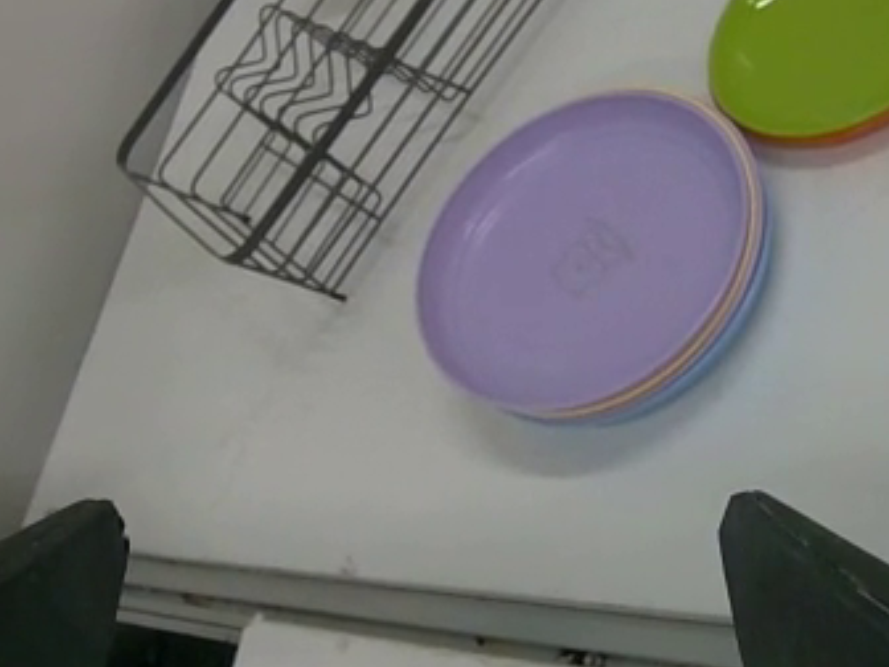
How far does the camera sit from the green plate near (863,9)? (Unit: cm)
56.6
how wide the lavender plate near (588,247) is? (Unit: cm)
20.3
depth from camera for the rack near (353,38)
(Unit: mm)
876
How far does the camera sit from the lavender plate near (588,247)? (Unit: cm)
60.5
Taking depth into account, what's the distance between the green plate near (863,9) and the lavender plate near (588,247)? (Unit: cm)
19.6
